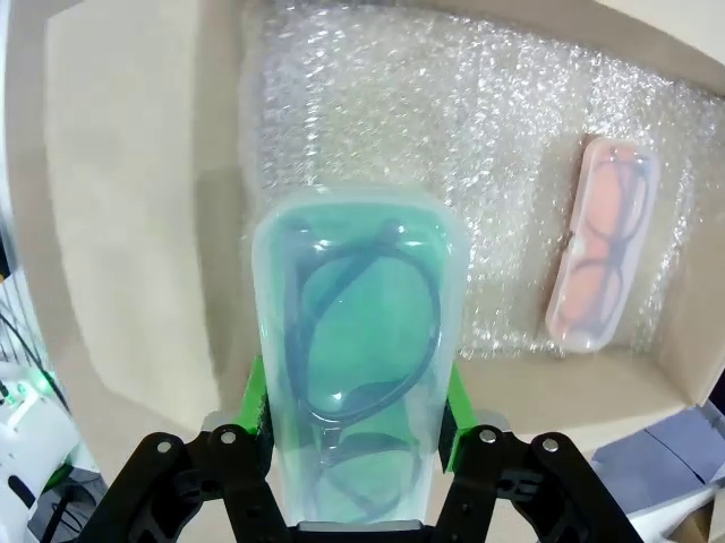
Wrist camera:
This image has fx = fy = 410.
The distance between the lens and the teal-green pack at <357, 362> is 11.9 centimeters.
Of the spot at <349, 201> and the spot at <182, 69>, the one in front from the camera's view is the spot at <349, 201>.
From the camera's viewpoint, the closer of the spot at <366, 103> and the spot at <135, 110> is the spot at <135, 110>.
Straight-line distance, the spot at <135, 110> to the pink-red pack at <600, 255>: 29.7 centimeters.
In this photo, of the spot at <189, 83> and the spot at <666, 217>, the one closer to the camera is the spot at <189, 83>.
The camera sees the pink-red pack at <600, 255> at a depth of 26.1 centimeters.
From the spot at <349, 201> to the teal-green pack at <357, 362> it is 4.6 centimeters.
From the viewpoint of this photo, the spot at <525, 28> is 22.1 centimeters away.
